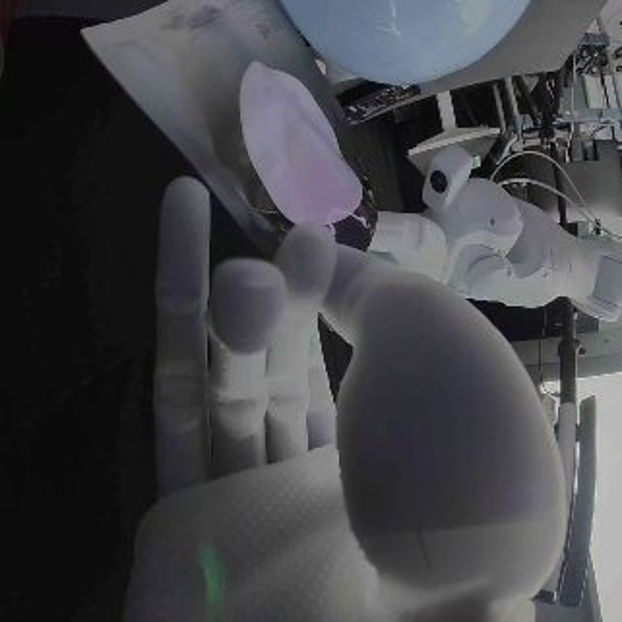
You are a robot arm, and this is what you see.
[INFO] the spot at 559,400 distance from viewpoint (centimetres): 41.3
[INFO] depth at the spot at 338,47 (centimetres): 12.2
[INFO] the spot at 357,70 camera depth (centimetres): 13.7
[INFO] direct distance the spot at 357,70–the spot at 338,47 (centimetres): 2.0
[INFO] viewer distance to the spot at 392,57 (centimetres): 11.8
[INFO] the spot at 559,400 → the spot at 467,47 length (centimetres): 64.5
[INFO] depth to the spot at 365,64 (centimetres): 12.9
